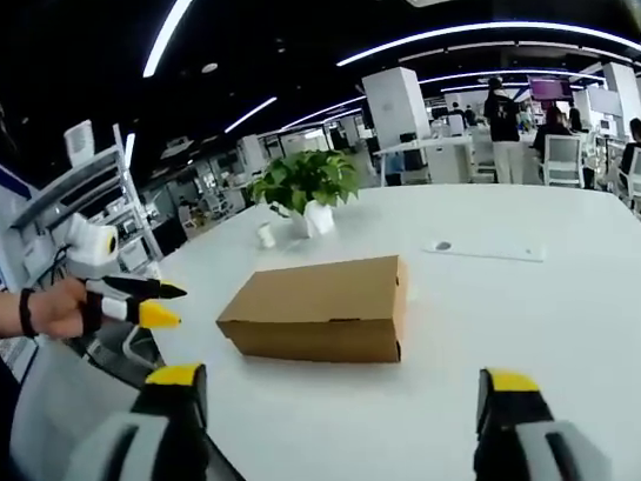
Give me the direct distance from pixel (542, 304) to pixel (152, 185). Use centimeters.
About 702.5 cm, straight-line.
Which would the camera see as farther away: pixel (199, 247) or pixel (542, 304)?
Probably pixel (199, 247).
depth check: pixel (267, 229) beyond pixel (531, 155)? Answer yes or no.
No.
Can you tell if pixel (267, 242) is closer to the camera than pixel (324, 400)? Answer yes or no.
No.
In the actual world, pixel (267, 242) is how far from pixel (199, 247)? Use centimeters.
Just about 66.0 cm.
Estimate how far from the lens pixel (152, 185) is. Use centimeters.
523.0 cm from the camera.
